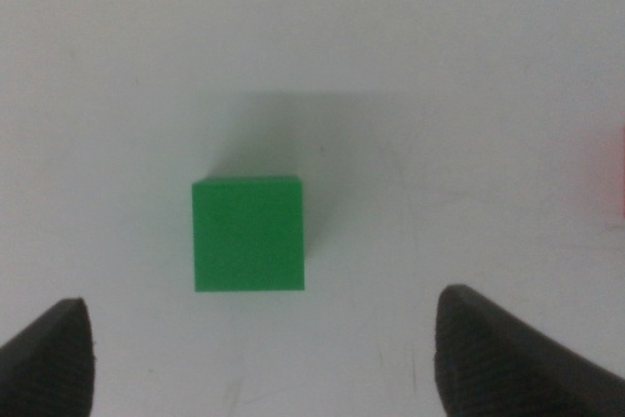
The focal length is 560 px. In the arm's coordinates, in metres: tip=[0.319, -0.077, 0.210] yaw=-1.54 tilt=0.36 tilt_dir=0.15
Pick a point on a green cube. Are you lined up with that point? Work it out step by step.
Green cube: at (250, 232)
Going straight down, the gripper lands at: (277, 252)
Gap right in the picture ≈ -0.012 m
Gap up in the picture ≈ 0.008 m
Picture right, in the arm's axes = (cos(yaw), sin(yaw)) = (cos(-1.54), sin(-1.54)) = (0.031, -1.000)
Picture up, in the arm's axes = (-sin(yaw), cos(yaw)) = (1.000, 0.031)
Move = gap right · picture right + gap up · picture up = -0.012 · (0.031, -1.000) + 0.008 · (1.000, 0.031) = (0.008, 0.012) m
Goal = tip + move = (0.319, -0.077) + (0.008, 0.012) = (0.327, -0.065) m
Distance to move = √(0.008² + 0.012²) = 0.014 m
Lined up (within 0.02 m)? 0.014 < 0.02, so yes
